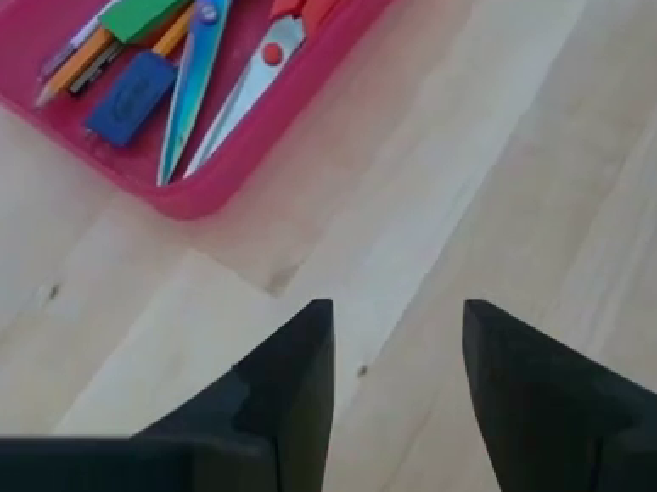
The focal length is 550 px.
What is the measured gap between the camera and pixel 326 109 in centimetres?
25.5

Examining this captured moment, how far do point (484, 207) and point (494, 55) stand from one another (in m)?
0.079

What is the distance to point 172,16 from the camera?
274 mm

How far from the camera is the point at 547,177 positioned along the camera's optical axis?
0.749 ft

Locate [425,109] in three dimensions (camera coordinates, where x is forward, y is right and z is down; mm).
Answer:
(247, 44, -62)

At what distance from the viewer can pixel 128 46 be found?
27.7 cm

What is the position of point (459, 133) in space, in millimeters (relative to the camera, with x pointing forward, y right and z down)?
(241, 58, -50)

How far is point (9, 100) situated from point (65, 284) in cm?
9.1

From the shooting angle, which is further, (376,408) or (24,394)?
(24,394)

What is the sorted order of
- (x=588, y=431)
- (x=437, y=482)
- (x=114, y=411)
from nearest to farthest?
(x=588, y=431) → (x=437, y=482) → (x=114, y=411)

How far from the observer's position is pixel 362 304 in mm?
221

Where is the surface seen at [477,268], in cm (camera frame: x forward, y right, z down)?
(21.9, 6.0, 0.9)

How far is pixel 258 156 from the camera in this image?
23.8 cm

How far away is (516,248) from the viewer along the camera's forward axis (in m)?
0.220

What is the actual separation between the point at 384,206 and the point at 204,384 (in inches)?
4.05

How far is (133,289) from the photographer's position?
0.778ft

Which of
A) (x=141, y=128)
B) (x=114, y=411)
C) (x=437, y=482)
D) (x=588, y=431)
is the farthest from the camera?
(x=141, y=128)

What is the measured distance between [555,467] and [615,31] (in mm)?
244

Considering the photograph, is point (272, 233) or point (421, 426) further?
point (272, 233)

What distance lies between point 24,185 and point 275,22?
5.58 inches

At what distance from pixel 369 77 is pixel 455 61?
0.041m

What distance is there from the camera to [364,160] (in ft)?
0.797
